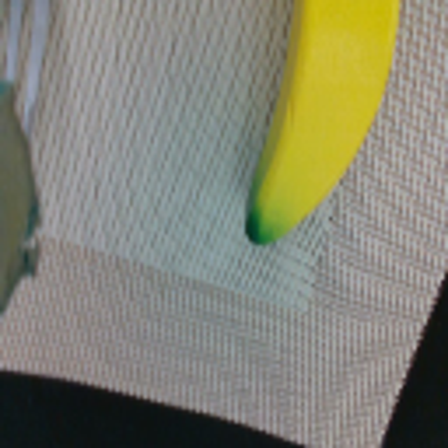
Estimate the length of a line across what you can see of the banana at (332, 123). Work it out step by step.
Physical size ~ 2.0 cm
Opposite edges: (276, 110), (365, 131)
Size in the image = sqrt((365 - 276)**2 + (131 - 110)**2) = 91 px
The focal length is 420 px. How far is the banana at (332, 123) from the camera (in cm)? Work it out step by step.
Depth = focal length * physical size / size in the image = 420 * 2.0 / 91 = 9.2 cm
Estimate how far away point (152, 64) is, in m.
0.117
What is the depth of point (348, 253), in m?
0.135
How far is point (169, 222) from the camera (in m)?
0.133
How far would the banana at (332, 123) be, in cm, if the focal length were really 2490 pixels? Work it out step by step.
Depth = focal length * physical size / size in the image = 2490 * 2.0 / 91 = 54.7 cm
